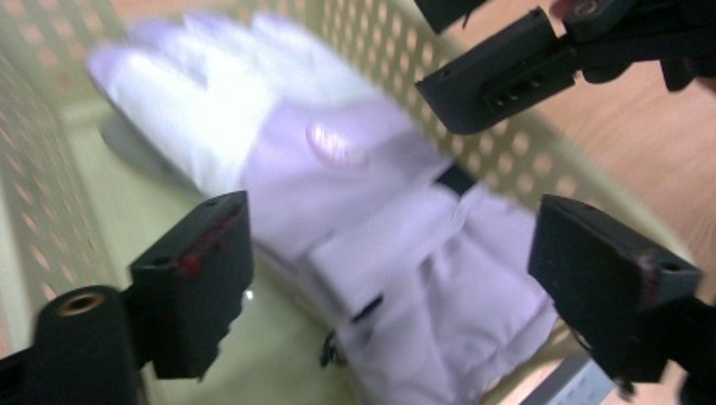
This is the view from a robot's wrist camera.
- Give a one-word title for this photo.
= Glove
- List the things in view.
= glove, perforated basket, black gripper fingers
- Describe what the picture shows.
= A pale purple and white glove lies in a light green perforated basket, with black gripper fingers around the edges of the view.
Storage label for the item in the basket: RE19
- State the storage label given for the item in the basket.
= RE19
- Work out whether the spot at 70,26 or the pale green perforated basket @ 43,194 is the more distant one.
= spot at 70,26
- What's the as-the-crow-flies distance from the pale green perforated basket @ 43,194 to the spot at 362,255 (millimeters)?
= 137
